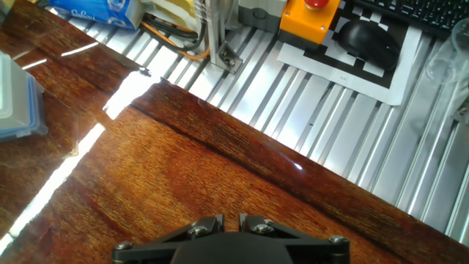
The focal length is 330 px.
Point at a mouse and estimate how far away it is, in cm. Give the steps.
Location: (365, 39)
Endpoints: (341, 28), (399, 55)
Span in pixels = √((399 − 341)² + (55 − 28)²) = 64 px
Real span ≈ 10.3 cm
Distance = focal length × real span / span in pixels = 330 × 10.3 / 64 = 53.1 cm
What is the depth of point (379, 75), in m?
0.55
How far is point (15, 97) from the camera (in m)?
0.43
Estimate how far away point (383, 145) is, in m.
0.51
